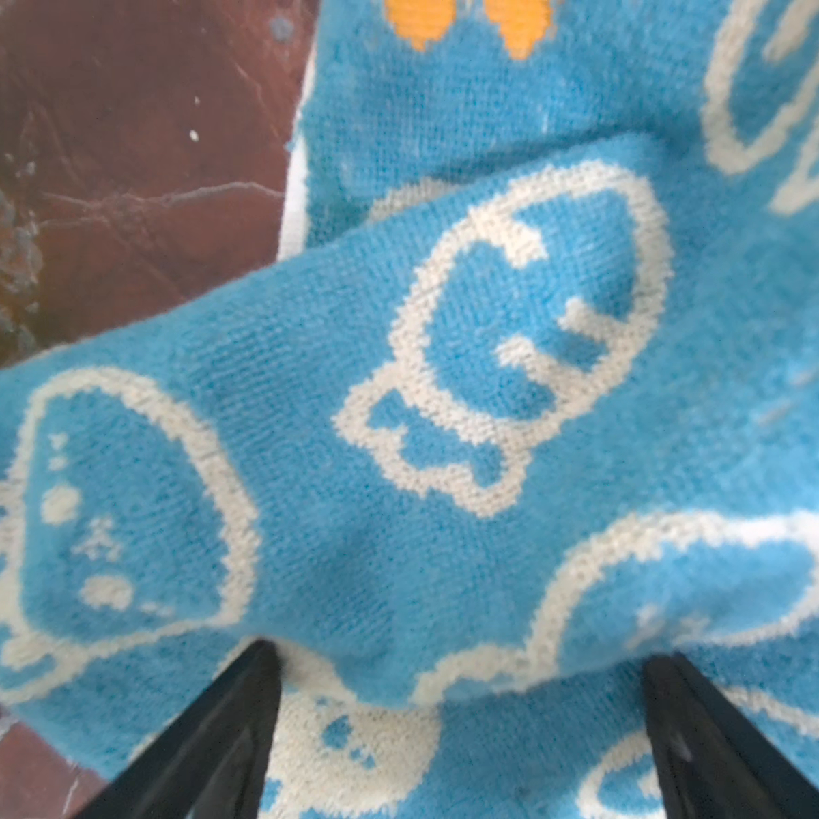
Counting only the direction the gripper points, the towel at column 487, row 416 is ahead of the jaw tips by 1.1 cm.
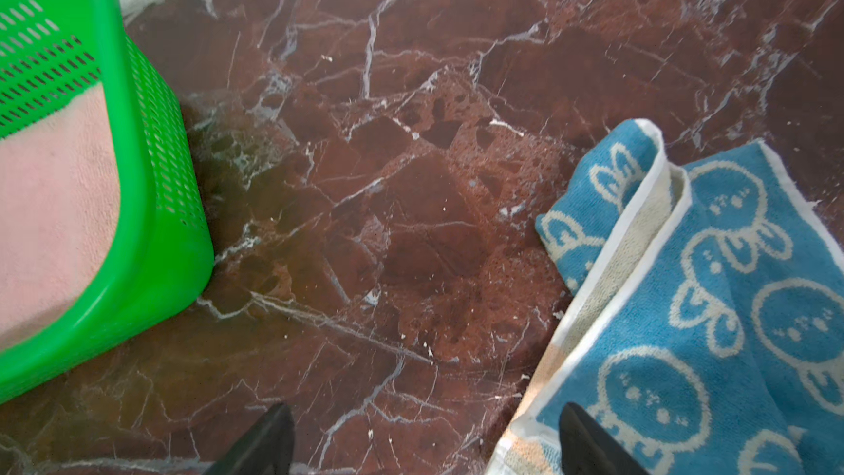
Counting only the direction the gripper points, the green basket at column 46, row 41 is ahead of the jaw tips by 22.7 cm.
